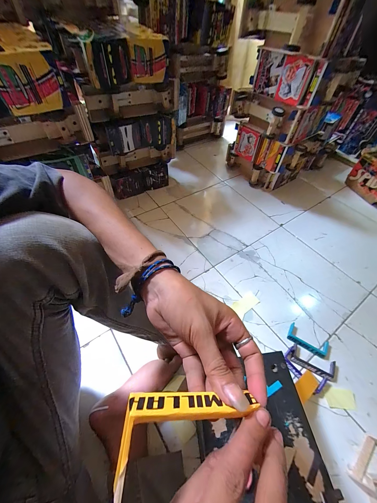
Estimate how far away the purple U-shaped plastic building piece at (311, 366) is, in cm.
56.2
